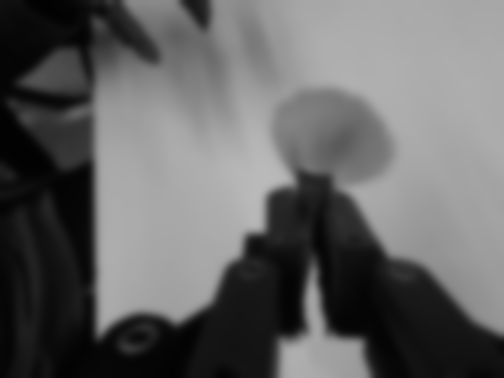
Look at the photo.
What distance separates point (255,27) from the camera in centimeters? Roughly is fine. 34
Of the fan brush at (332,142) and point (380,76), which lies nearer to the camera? fan brush at (332,142)
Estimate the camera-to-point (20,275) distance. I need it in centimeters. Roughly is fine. 36
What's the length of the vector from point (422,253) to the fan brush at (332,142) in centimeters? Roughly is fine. 16
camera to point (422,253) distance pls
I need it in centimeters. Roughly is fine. 21
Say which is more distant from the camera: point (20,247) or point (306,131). point (20,247)
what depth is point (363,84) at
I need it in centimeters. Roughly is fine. 28
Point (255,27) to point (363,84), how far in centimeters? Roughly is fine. 13
